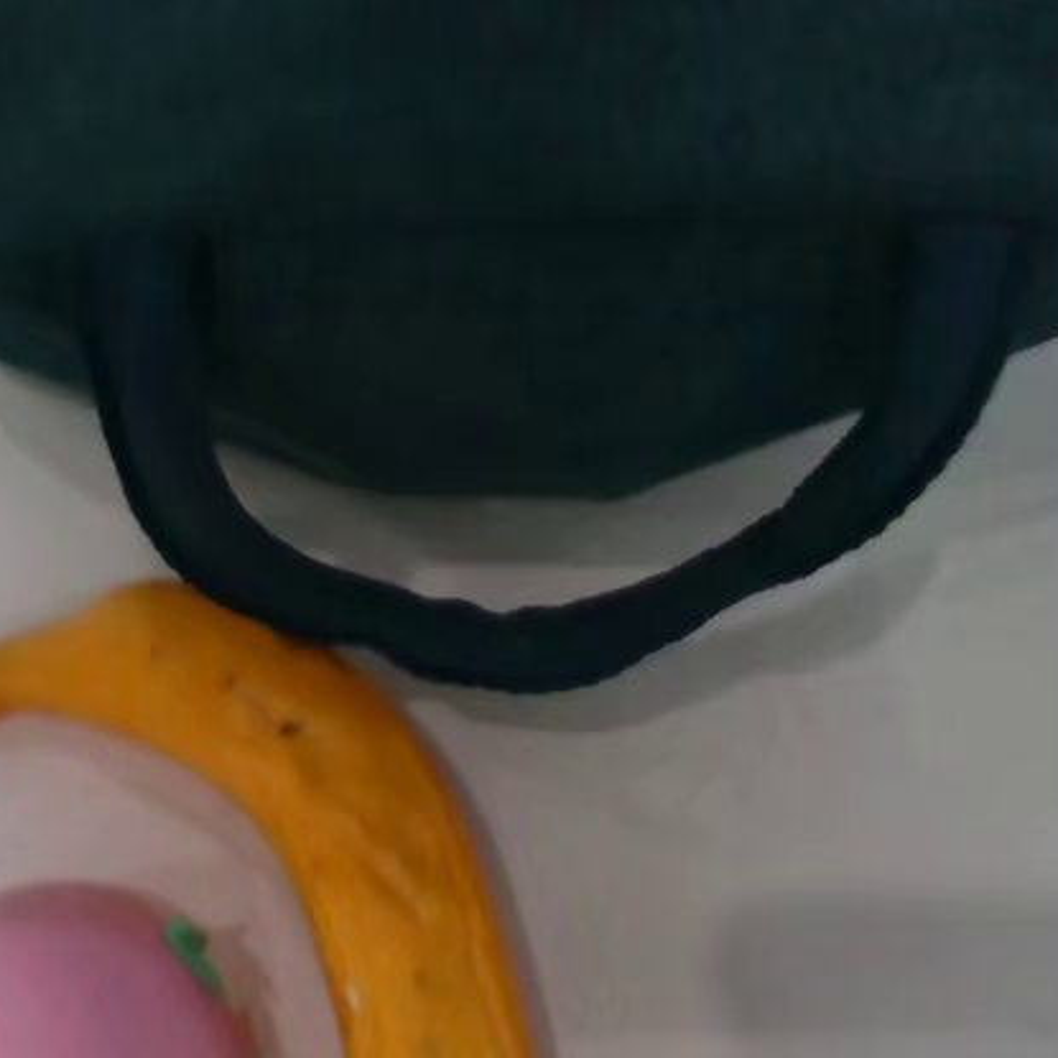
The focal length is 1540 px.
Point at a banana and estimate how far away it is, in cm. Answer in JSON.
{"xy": [253, 707], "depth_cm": 29.3}
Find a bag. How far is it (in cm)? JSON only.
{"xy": [470, 164], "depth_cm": 19.2}
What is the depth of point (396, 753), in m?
0.294
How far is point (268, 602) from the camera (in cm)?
25.9
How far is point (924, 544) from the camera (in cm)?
33.5
